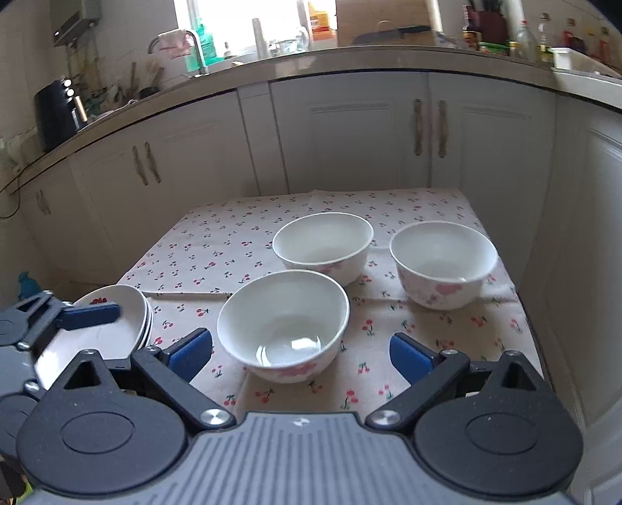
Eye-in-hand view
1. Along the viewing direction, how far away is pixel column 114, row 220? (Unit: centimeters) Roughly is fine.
96 centimeters
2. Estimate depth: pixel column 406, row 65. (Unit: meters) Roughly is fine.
0.47 meters
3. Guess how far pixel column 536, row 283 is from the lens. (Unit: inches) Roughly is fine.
26 inches
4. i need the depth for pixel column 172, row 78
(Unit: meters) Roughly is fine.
1.02 meters
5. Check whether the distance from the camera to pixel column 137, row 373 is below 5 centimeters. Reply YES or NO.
NO
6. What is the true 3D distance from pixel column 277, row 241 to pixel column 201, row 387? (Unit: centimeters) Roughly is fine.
17 centimeters
